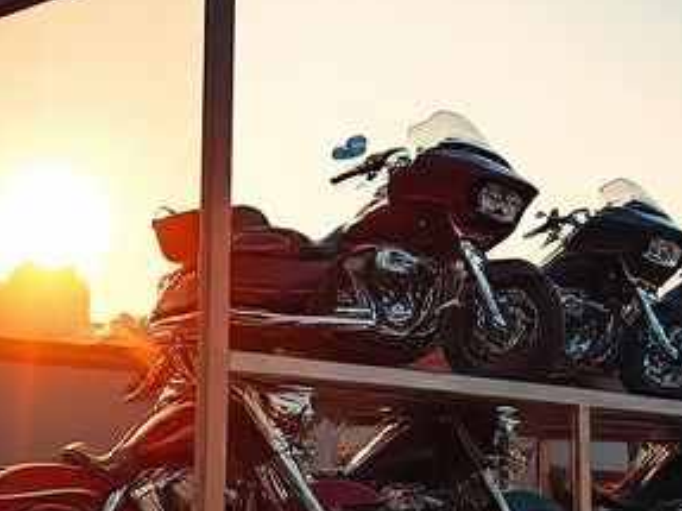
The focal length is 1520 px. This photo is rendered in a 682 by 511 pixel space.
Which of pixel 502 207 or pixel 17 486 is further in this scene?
pixel 502 207

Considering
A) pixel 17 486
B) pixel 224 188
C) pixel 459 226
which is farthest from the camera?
pixel 459 226

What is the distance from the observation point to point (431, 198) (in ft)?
20.0

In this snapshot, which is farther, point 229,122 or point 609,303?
point 609,303

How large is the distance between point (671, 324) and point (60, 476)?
3210 millimetres

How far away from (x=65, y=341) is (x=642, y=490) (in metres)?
2.62

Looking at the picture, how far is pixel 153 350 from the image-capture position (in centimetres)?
564

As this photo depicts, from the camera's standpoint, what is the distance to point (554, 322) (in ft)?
20.5

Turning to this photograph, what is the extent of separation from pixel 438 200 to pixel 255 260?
0.93 meters

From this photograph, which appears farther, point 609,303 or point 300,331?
point 609,303

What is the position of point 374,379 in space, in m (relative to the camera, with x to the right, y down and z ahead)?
(0.10, 0.37, 4.65)

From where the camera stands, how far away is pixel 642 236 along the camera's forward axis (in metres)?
7.02

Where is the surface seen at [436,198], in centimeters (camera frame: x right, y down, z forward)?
(38, -23, 610)

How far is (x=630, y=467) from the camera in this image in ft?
23.5

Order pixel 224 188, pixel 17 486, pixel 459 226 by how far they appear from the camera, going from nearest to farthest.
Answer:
pixel 224 188, pixel 17 486, pixel 459 226

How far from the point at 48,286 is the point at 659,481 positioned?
299 cm

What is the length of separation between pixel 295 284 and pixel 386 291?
0.40 m

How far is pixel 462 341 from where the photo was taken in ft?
19.8

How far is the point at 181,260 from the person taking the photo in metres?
5.55

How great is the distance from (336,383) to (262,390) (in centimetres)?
61

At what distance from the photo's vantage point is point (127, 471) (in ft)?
17.1

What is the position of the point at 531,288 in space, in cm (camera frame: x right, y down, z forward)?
(79, 14, 631)

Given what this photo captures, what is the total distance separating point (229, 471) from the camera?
5062 millimetres
